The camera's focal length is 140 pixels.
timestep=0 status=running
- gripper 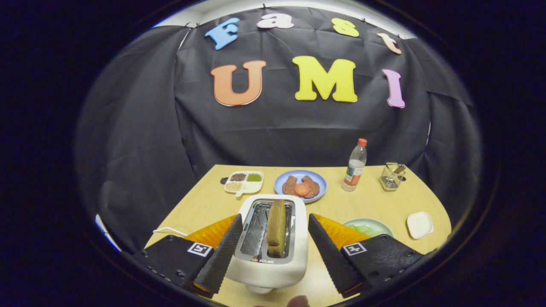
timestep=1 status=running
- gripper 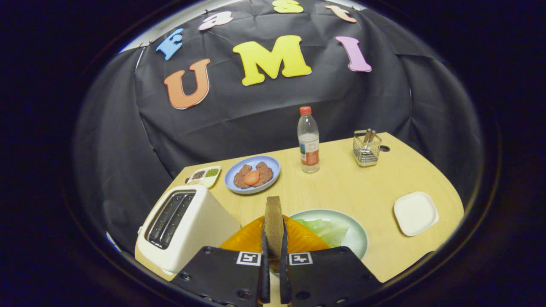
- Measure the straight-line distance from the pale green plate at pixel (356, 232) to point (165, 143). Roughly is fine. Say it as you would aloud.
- one hundred seven centimetres
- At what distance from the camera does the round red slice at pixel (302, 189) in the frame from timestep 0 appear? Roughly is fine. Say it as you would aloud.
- fifty centimetres
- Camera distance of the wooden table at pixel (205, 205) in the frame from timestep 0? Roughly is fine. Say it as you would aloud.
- forty-four centimetres
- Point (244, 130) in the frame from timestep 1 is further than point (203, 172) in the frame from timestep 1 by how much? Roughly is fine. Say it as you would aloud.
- fourteen centimetres
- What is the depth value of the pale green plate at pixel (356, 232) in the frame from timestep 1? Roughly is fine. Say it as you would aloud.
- twenty centimetres
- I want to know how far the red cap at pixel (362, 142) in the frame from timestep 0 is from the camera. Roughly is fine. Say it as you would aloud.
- forty-one centimetres
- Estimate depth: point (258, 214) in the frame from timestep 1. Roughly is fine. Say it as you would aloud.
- thirty-four centimetres
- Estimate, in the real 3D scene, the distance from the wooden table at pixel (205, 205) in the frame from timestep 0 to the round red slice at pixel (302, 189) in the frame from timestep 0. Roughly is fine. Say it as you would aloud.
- thirty-eight centimetres
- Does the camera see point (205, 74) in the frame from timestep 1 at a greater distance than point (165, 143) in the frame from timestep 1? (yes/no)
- no
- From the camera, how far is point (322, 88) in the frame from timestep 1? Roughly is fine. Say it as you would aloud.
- sixty-one centimetres
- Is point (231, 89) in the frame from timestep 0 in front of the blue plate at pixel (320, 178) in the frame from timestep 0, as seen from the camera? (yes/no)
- no
